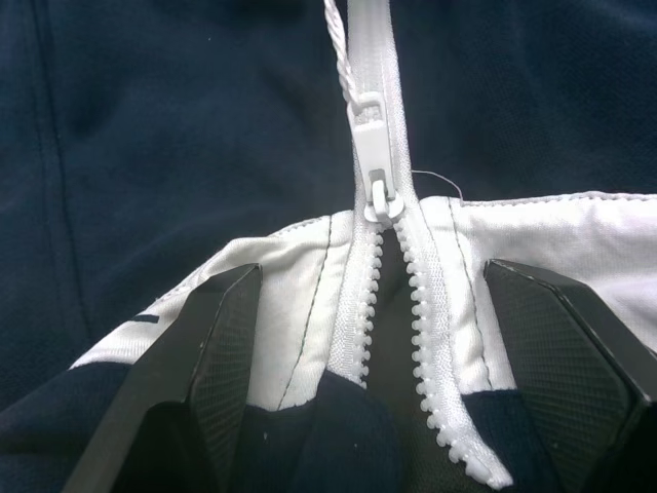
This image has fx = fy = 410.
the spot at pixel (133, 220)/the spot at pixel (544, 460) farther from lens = spot at pixel (133, 220)
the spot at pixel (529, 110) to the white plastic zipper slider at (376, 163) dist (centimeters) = 4.3
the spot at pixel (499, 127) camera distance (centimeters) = 10.8
